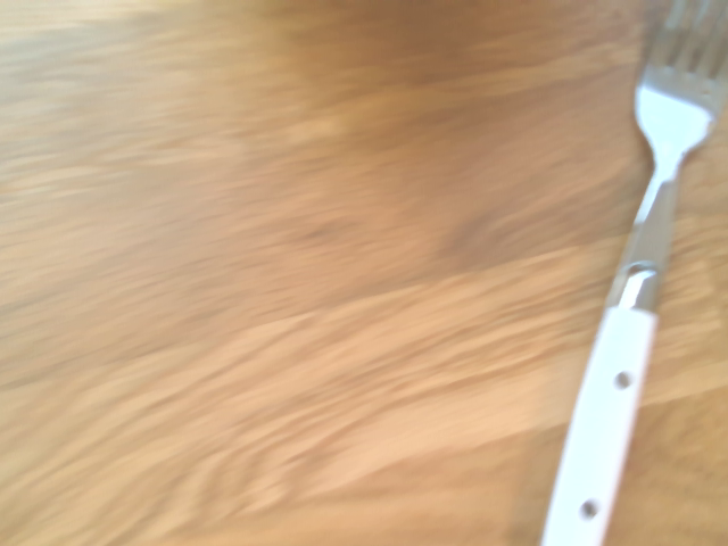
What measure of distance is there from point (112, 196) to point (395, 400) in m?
0.10

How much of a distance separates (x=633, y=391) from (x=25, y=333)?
0.551ft

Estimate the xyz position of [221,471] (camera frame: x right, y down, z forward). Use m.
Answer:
(-0.040, 0.057, 0.193)

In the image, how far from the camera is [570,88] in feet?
0.68

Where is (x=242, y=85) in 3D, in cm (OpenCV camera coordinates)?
(-3.6, -5.3, 20.4)

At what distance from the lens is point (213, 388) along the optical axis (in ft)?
0.64

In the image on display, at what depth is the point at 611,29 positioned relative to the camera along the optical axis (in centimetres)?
21.0

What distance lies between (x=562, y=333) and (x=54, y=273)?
0.15 meters

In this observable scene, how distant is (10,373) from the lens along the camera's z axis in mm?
194

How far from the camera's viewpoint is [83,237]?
19.9 cm

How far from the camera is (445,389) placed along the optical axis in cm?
19.8

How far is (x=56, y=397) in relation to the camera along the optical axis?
0.19 meters

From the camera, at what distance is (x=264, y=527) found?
0.19 metres

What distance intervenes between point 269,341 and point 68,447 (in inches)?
2.43

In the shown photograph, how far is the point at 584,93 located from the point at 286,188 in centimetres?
9.3

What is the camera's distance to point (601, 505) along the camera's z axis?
18.1 cm

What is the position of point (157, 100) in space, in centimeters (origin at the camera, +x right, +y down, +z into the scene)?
(-6.1, -4.9, 20.3)

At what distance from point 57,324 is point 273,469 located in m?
0.07
